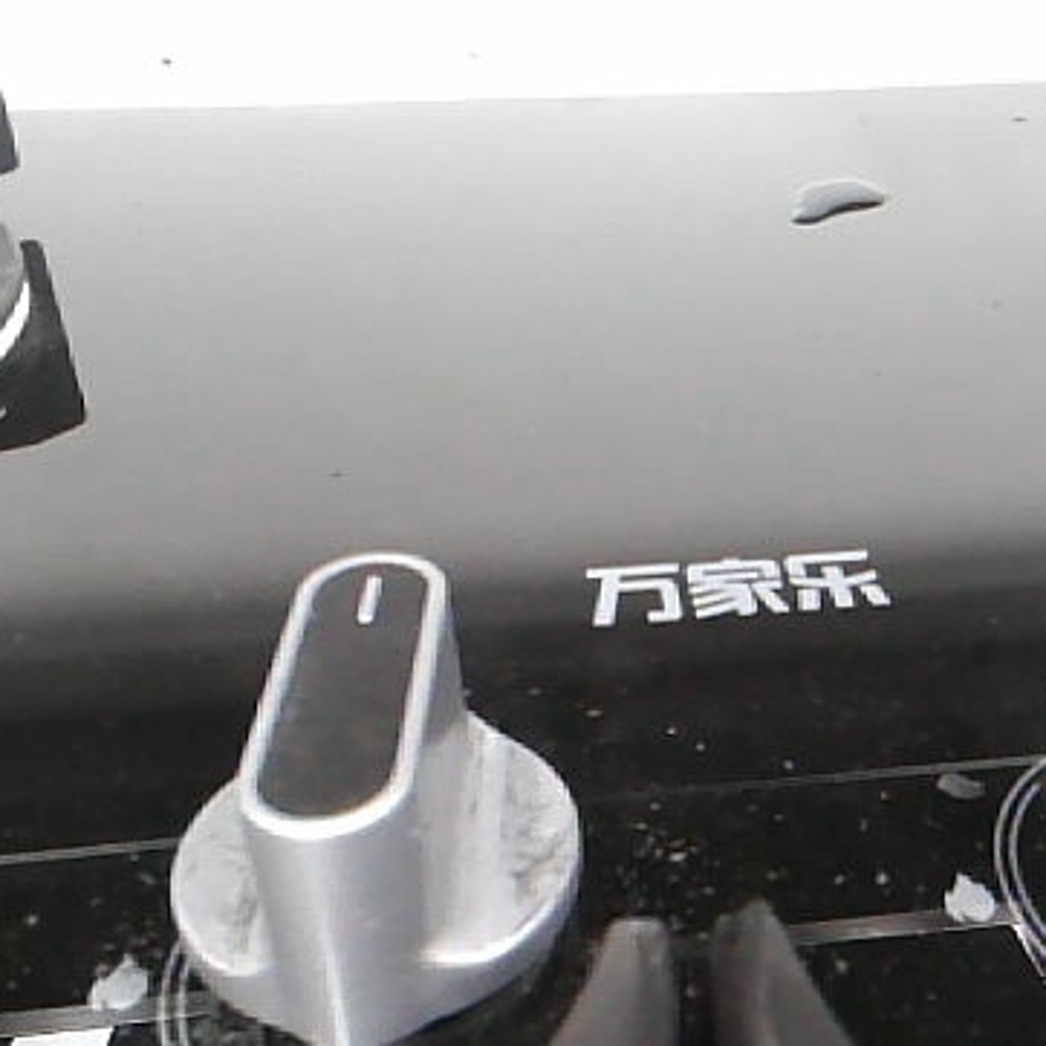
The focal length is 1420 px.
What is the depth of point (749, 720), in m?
0.207
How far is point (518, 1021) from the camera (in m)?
0.161
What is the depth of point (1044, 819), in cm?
18.8
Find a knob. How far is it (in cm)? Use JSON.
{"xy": [379, 871], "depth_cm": 12.9}
